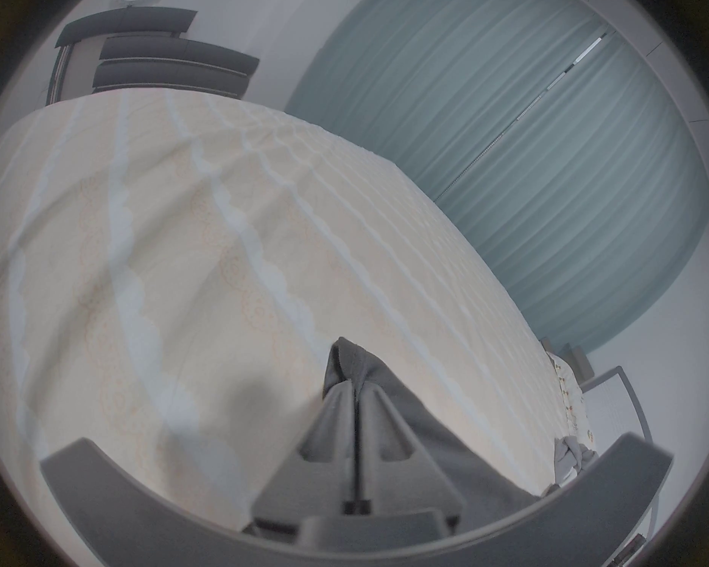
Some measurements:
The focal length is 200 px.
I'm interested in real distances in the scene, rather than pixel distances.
**how far is it pixel [299, 227] to pixel [220, 252]**
About 2.8 inches apart.

**i need the depth for pixel [332, 266]**
That's 6.1 inches.

**Work out how far pixel [220, 252] is from the camera's viewpoint.**
Pixel [220, 252] sits about 4.0 inches away.

**camera to pixel [346, 103] distance pls**
Around 46.7 inches.

**How far away from the viewer does pixel [299, 227] sit?**
Close to 6.3 inches.

**Checking: how far is pixel [267, 205] from my camera right now?**
The depth is 5.9 inches.

**how far apart pixel [346, 103] and pixel [267, 205]**
~66.1 inches

